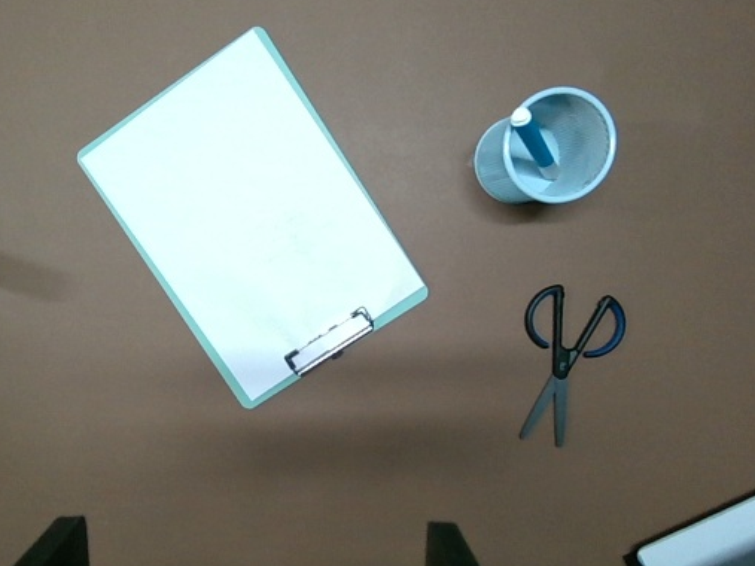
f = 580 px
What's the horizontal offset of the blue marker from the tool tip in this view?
7.3 in to the right.
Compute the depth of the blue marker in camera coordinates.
17.3 in.
